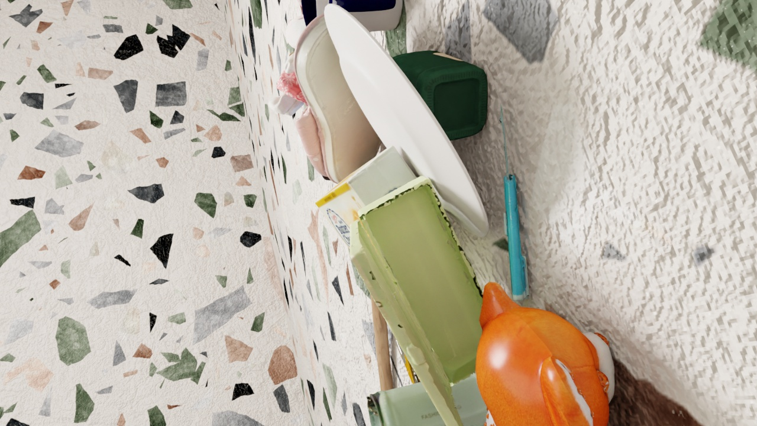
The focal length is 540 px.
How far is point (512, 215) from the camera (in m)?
0.43
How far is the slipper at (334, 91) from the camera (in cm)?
64.6
